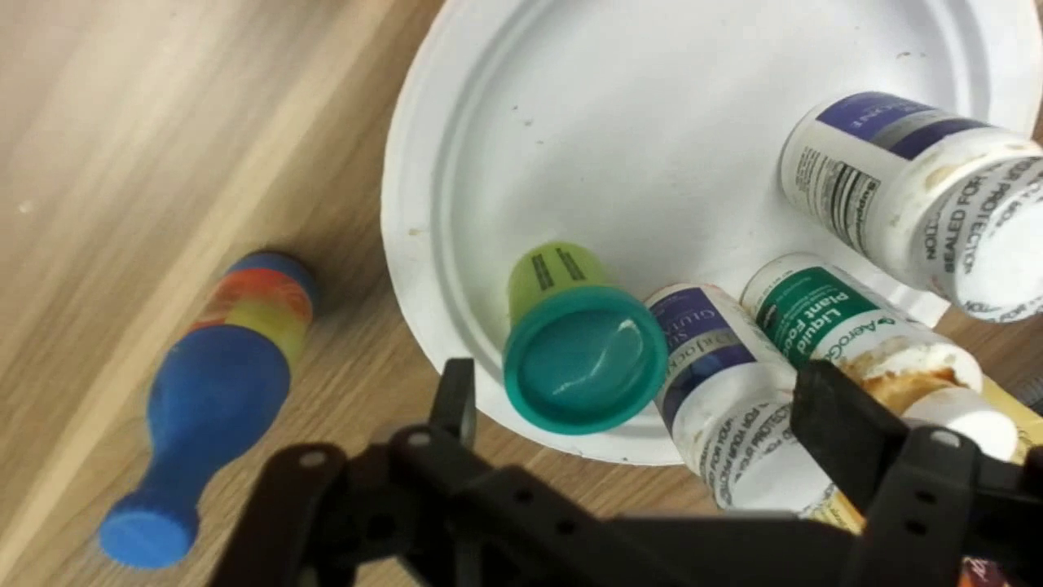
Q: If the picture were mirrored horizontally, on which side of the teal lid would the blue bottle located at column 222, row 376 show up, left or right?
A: Right.
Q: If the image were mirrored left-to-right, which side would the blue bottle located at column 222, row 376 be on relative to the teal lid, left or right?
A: Right.
